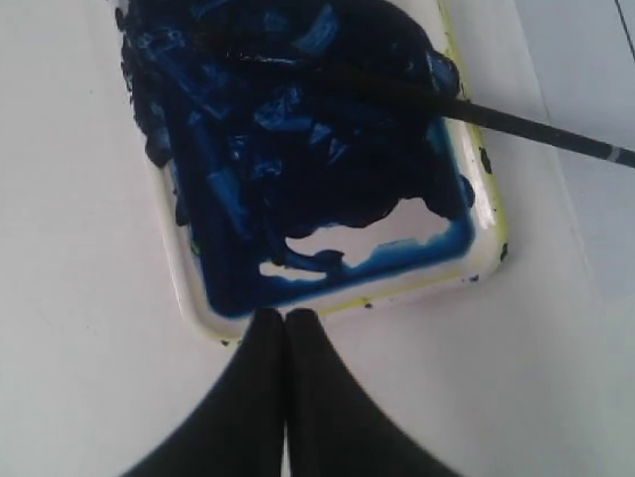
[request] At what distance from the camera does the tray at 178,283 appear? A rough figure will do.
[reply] About 31 cm.
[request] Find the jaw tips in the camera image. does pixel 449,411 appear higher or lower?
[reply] Lower.
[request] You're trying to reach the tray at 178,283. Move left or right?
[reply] Left.
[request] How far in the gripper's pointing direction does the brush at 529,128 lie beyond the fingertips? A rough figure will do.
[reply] About 23 cm.
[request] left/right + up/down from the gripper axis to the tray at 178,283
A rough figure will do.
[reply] Left: 6 cm and down: 8 cm.
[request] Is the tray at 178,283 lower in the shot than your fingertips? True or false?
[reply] False.
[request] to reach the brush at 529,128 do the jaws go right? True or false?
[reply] True.
